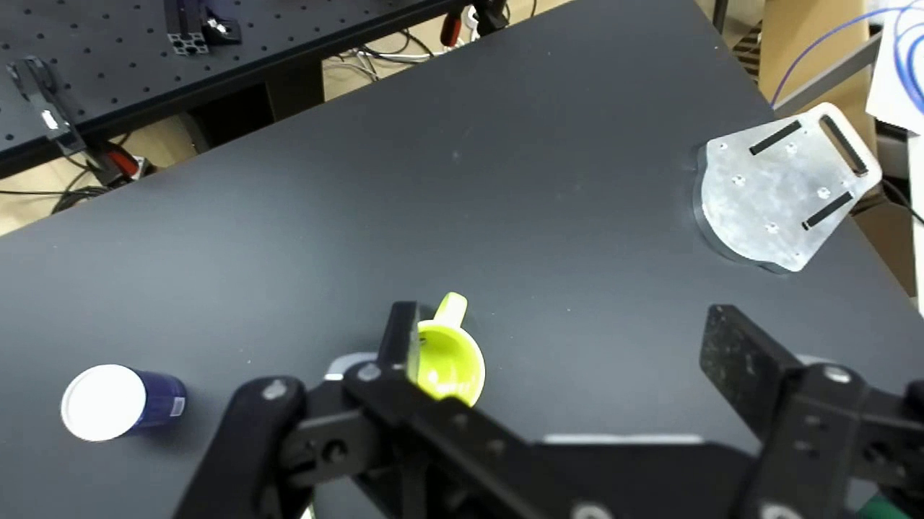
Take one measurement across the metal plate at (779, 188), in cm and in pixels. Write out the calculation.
Real size ~ 17.9 cm
Edge pixels: (727, 134), (835, 228)
Apparent size = sqrt((835 - 727)**2 + (228 - 134)**2) = 143 px
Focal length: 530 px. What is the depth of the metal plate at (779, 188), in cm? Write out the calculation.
Depth = focal length * real size / apparent size = 530 * 17.9 / 143 = 66.3 cm
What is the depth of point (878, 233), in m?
0.966
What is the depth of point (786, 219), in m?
0.650
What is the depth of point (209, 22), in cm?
52.1
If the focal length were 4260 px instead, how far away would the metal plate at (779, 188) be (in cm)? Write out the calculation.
Depth = focal length * real size / apparent size = 4260 * 17.9 / 143 = 533.2 cm
